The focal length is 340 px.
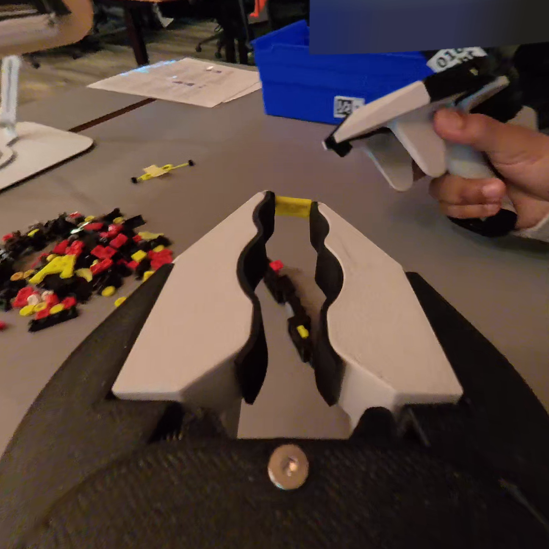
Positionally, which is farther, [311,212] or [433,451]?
[311,212]

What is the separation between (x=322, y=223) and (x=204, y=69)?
731 millimetres

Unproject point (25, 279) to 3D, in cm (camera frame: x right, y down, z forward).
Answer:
(-19.1, 0.0, 27.8)

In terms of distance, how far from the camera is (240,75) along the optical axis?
0.653 m

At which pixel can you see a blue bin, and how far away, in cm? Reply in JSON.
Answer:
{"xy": [328, 82], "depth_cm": 42.8}

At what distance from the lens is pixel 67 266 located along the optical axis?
0.882 ft

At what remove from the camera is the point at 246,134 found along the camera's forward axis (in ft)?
1.504

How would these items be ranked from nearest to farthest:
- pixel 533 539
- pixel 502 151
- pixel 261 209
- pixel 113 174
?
pixel 533 539
pixel 261 209
pixel 502 151
pixel 113 174

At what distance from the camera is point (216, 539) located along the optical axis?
4.8cm

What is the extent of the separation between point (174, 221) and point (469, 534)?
1.036 feet

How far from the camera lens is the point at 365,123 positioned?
0.190m

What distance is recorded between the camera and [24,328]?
0.250 meters

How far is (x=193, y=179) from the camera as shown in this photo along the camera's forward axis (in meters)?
0.378

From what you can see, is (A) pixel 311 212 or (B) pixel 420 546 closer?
(B) pixel 420 546

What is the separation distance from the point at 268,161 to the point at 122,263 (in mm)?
212

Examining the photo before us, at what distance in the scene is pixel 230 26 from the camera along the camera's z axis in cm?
255.7

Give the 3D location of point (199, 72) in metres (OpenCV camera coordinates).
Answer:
(-0.155, -0.428, 0.672)

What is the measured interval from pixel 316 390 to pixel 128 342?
151mm
